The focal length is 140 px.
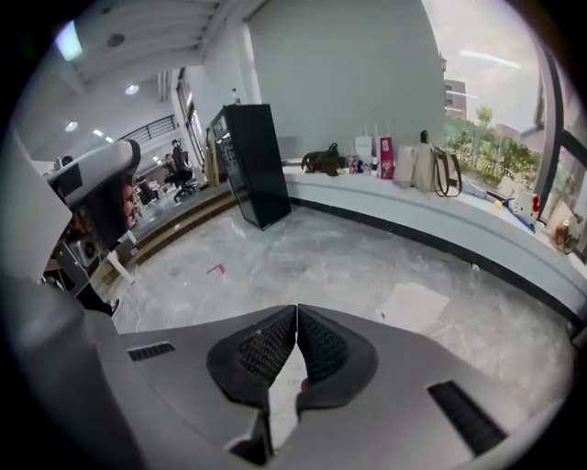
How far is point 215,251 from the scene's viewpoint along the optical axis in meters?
1.194

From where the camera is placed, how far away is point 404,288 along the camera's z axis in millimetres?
604

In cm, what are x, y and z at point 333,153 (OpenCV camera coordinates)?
(33.3, -70.4, 110.0)

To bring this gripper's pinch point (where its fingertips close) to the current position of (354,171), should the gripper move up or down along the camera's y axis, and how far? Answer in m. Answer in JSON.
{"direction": "up", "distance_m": 0.548}

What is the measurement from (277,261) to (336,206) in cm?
72.5

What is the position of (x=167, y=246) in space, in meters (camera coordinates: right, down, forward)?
(-1.722, 0.166, 1.481)

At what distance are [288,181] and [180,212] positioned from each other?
6.020 feet

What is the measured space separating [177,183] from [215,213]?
6.010 feet

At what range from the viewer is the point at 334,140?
108.8 centimetres

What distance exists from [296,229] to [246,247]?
465mm

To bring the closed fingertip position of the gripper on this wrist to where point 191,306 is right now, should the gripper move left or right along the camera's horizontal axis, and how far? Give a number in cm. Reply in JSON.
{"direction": "left", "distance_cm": 68.8}

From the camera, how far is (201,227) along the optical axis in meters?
1.711

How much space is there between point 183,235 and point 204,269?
3.415 ft

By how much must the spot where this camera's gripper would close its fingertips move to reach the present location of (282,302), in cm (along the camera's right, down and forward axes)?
(-6.0, 31.3, 59.4)

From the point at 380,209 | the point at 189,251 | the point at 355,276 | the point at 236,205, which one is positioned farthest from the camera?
the point at 236,205

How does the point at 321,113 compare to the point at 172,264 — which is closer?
the point at 321,113

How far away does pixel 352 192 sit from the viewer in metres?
1.042

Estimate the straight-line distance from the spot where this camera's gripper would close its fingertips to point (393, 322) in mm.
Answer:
693

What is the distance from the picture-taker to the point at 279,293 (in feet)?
2.472

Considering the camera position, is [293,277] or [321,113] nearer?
[293,277]

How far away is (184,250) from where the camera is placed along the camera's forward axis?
131.3 cm

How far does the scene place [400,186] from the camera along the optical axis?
0.740 m

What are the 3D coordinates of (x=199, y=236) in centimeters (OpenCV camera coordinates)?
(-116.4, 2.7, 149.7)

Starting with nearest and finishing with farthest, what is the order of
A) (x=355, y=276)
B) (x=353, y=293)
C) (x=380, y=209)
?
(x=353, y=293) → (x=355, y=276) → (x=380, y=209)

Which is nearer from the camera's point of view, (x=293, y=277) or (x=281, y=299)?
(x=281, y=299)

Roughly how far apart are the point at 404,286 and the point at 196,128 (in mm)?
6413

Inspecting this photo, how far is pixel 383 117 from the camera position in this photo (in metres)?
0.728
